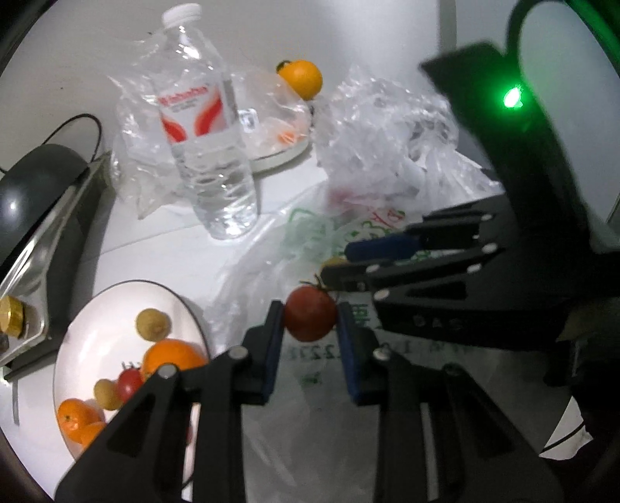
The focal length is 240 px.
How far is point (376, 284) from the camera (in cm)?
11.6
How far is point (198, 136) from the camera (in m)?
0.15
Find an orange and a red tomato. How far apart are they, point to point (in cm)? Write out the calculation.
Orange: pixel (175, 351), depth ≈ 11.0 cm
Red tomato: pixel (310, 315), depth ≈ 10.9 cm
Difference in the image plane ≈ 8.1 cm
Depth difference = 11.0 - 10.9 = 0.1 cm
Straight-line distance = √(difference in the image plane² + depth difference²) = √(8.1² + 0.1²) = 8.1 cm
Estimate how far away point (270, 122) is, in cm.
27.9
